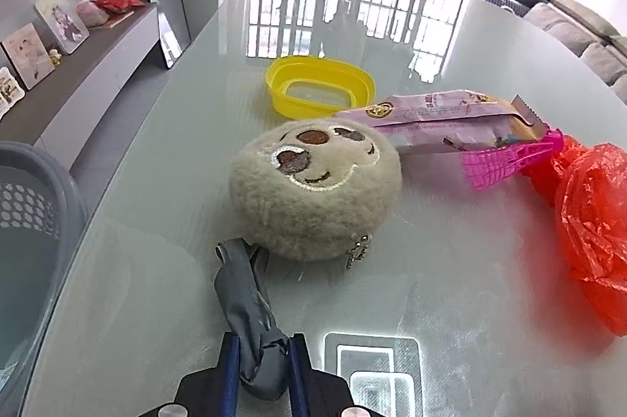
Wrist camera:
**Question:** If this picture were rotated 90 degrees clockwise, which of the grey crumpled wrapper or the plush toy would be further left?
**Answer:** The grey crumpled wrapper.

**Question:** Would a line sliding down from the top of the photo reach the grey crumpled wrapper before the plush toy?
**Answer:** No.

